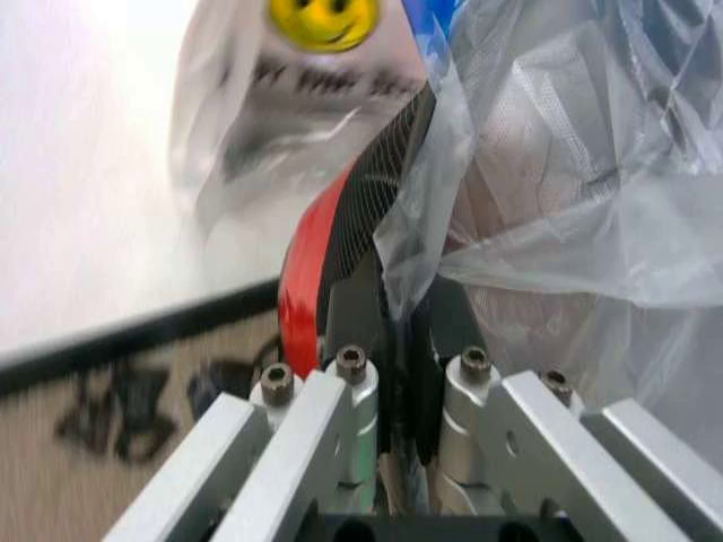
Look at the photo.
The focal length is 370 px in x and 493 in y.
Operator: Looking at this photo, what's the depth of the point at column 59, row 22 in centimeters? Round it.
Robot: 29
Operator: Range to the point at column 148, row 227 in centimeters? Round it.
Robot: 41
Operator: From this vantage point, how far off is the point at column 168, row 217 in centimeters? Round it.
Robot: 42
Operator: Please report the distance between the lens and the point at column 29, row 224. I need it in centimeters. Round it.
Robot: 35
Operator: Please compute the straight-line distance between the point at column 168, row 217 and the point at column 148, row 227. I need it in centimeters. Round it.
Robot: 2
